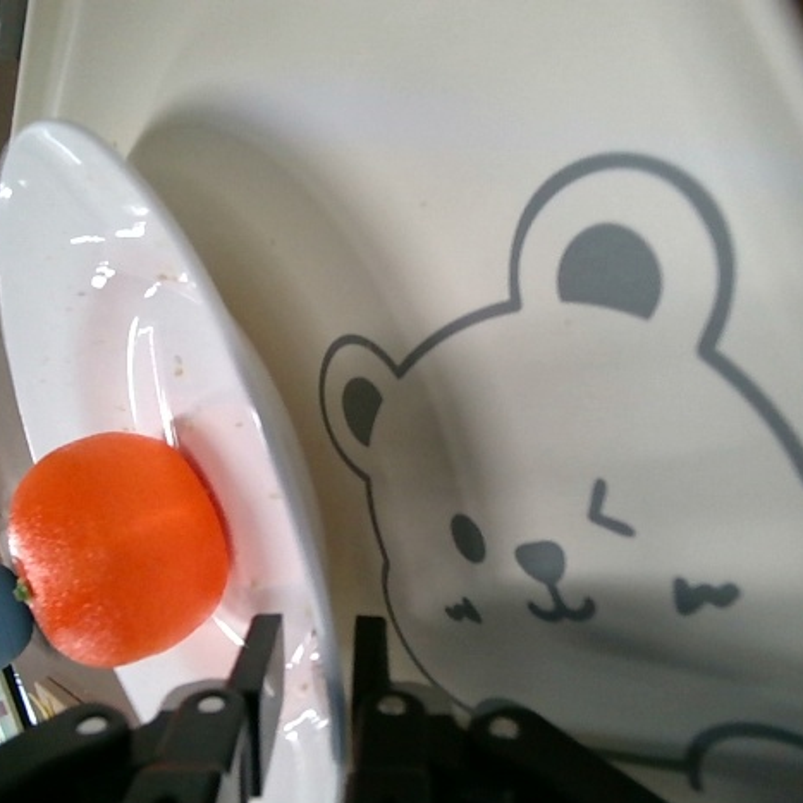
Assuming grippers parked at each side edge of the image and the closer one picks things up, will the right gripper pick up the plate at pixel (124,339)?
no
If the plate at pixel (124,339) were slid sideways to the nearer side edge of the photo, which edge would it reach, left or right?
left
